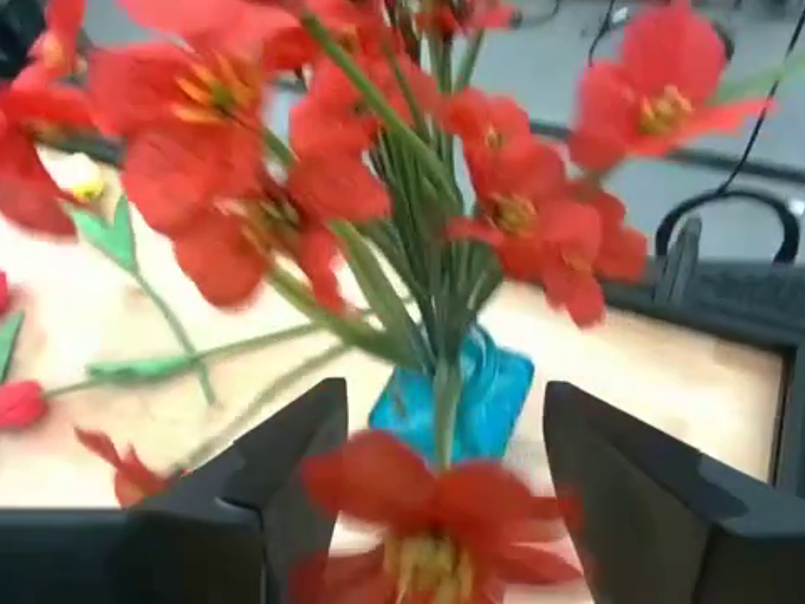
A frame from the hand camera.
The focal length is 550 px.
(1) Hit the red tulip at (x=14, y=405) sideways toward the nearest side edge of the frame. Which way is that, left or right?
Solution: Left
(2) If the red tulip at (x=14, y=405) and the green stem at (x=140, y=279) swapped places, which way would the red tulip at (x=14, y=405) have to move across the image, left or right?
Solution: Right
